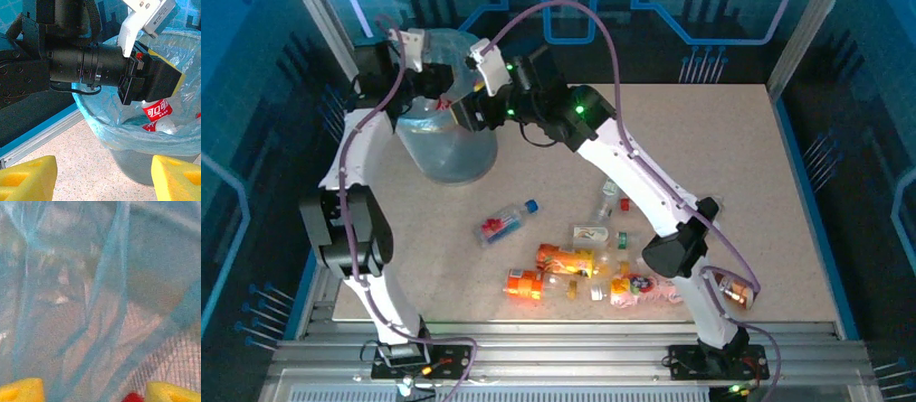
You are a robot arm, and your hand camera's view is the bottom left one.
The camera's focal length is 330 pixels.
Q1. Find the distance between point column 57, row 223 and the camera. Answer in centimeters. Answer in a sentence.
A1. The distance between the lens and point column 57, row 223 is 14.6 cm.

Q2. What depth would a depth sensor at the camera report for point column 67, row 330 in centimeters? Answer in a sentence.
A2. Judging by eye, point column 67, row 330 is 19.4 cm from the camera.

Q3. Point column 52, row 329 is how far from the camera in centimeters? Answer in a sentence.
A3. From the viewpoint of this photo, point column 52, row 329 is 19.5 cm away.

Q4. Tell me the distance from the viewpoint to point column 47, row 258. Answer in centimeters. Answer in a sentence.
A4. The scene depth at point column 47, row 258 is 15.9 cm.

